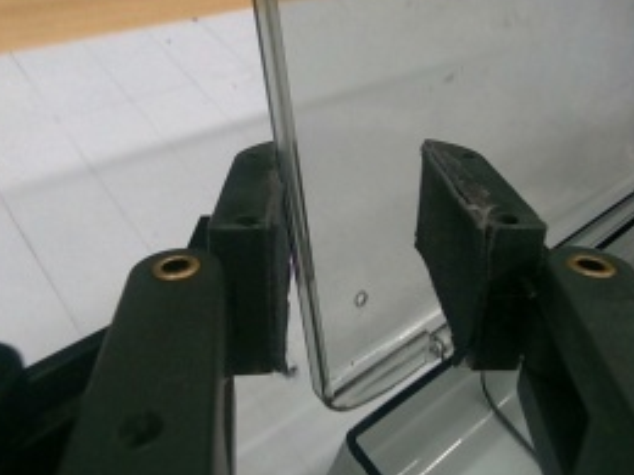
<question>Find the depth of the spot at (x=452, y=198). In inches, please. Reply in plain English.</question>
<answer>The camera sees the spot at (x=452, y=198) at a depth of 3.3 inches.</answer>
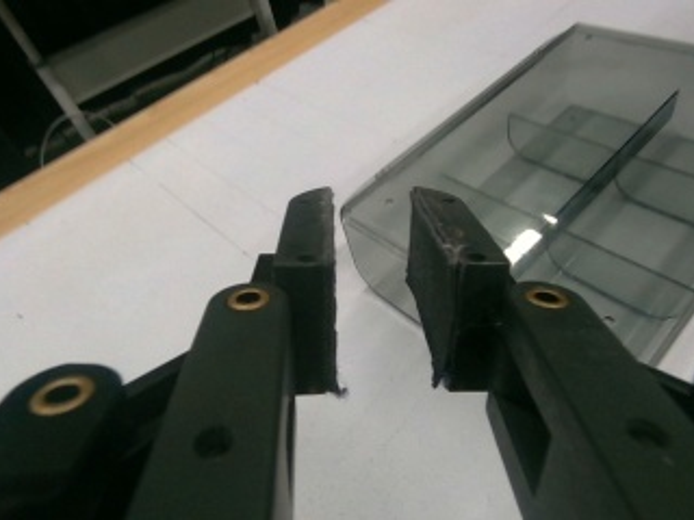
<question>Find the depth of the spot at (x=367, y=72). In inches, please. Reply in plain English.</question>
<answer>The camera sees the spot at (x=367, y=72) at a depth of 15.0 inches.</answer>
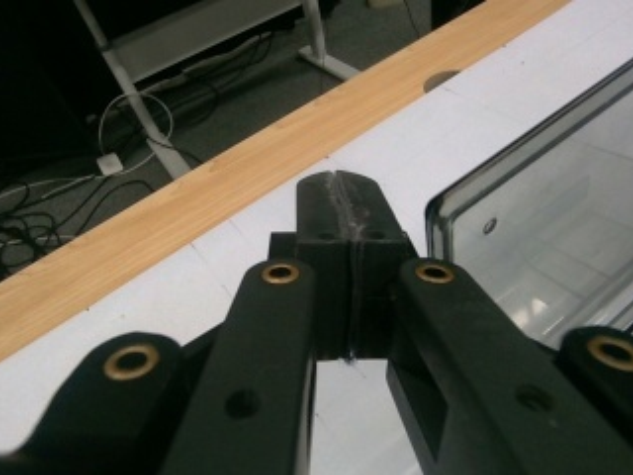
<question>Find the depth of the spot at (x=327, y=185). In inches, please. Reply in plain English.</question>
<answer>The camera sees the spot at (x=327, y=185) at a depth of 5.0 inches.</answer>
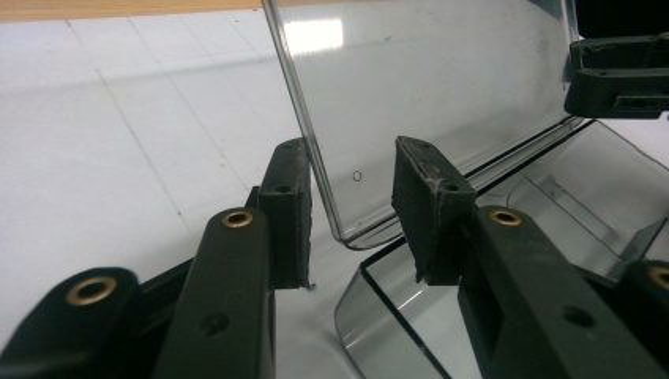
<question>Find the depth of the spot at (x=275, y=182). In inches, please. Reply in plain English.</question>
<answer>The camera sees the spot at (x=275, y=182) at a depth of 3.2 inches.</answer>
